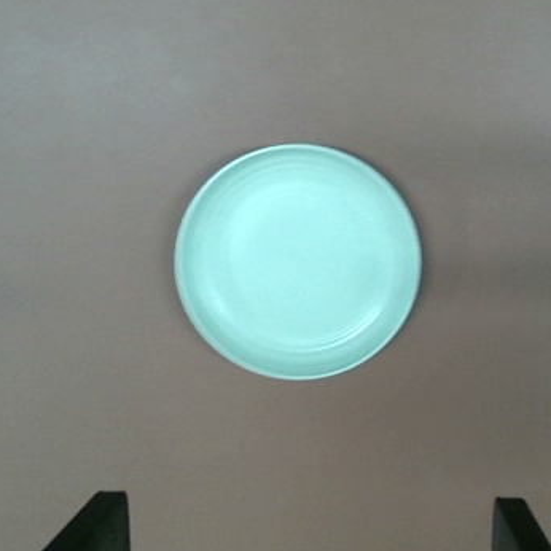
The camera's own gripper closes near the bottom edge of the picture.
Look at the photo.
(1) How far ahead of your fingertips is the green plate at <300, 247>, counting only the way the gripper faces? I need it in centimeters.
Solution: 37.2
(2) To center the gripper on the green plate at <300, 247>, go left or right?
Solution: left
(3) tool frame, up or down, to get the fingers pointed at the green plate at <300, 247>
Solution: up
